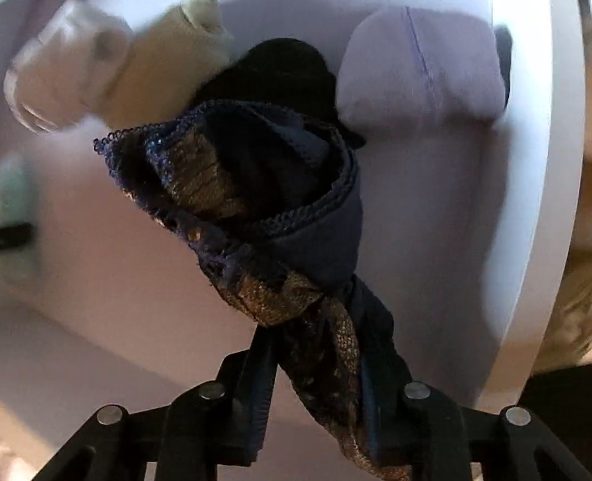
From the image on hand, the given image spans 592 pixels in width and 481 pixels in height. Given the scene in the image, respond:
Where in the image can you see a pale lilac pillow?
[420,70]

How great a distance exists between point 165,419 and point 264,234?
0.152 feet

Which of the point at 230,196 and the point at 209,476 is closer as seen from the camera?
the point at 209,476

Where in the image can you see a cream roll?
[171, 64]

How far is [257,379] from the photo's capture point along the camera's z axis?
0.078 metres

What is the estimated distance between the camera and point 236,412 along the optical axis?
68mm

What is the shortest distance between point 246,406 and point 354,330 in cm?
3.3

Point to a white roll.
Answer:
(65, 70)

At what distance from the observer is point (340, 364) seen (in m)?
0.083

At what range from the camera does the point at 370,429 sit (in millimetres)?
63

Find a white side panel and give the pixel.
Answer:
(537,181)

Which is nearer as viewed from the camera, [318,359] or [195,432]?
[195,432]

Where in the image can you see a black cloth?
[276, 75]

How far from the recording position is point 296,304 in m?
0.080

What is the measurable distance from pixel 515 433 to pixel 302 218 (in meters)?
0.068

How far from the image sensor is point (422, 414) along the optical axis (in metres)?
0.062

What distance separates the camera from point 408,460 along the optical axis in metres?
0.058

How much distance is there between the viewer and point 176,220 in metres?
0.073

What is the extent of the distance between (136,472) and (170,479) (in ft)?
0.054

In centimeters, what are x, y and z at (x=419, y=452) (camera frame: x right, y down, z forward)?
(2.3, 4.2, 5.4)

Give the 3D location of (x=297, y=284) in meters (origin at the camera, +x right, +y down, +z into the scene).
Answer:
(0.000, 0.010, 0.079)
